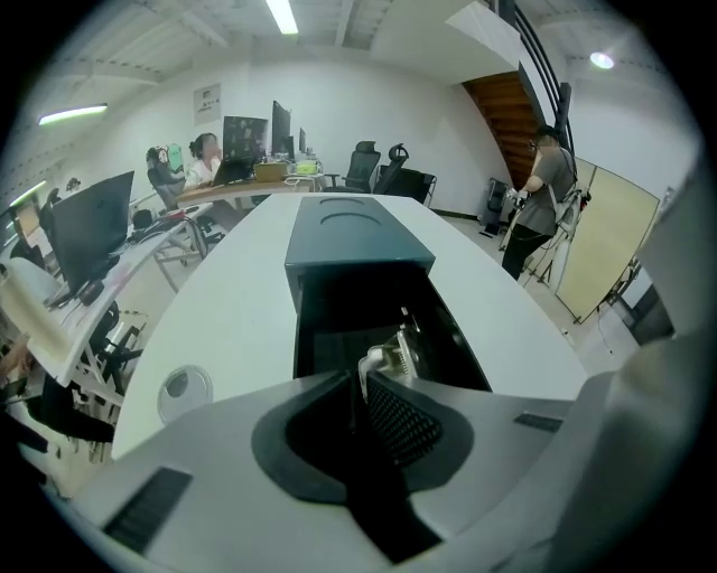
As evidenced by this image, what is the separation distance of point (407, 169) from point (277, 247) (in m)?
3.671

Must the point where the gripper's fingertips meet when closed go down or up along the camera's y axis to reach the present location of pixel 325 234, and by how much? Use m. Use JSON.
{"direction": "up", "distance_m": 0.119}

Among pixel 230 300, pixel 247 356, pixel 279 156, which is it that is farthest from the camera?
pixel 279 156

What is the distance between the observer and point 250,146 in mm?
897

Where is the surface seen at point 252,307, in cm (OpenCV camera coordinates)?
(-14.1, 2.9, 20.4)

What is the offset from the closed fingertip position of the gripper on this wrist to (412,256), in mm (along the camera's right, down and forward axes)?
(52, -85, 74)

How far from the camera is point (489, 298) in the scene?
262 mm

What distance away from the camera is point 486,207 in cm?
386.0

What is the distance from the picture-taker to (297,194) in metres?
0.701

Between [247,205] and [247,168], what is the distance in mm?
1692

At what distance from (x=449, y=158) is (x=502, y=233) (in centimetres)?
261.3

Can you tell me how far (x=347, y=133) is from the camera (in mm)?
2622

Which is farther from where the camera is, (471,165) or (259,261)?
(471,165)

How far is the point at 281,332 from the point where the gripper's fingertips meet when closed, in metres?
0.120

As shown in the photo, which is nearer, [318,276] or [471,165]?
[318,276]

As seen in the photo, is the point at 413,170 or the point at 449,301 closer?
the point at 449,301

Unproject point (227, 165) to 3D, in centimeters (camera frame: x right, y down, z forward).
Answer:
(-90.3, -83.3, 85.7)

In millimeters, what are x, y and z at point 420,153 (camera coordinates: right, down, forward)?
(1340, -2853, 3033)

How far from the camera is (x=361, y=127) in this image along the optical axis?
101.13 inches

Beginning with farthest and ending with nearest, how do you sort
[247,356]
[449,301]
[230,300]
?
[449,301], [230,300], [247,356]

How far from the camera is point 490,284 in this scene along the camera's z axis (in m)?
0.293

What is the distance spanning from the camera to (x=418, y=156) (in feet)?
10.055

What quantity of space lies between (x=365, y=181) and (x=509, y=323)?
114.92 inches

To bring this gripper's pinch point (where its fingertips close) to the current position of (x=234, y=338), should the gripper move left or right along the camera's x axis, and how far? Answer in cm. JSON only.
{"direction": "left", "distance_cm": 15.1}

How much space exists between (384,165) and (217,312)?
3.960 meters

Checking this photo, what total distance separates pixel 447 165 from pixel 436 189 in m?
0.654

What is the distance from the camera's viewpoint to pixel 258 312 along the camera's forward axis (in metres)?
0.198
